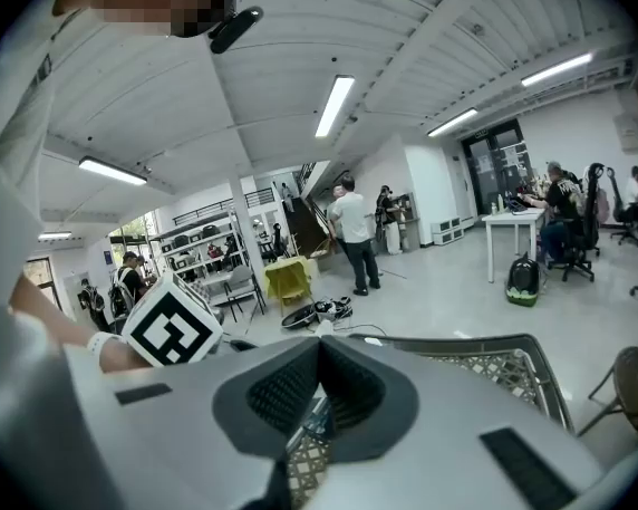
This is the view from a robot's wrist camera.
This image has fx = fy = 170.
**Give me the range from the camera to pixel (252, 258).
a) 3.57 m b) 7.31 m c) 1.75 m**
a

**how far between pixel (318, 318) and pixel (330, 147)
a) 6.67 m b) 3.80 m c) 1.23 m d) 2.16 m**
b

**Pixel (286, 285) and pixel (330, 147): which is further from the camera?
a) pixel (330, 147) b) pixel (286, 285)**
a

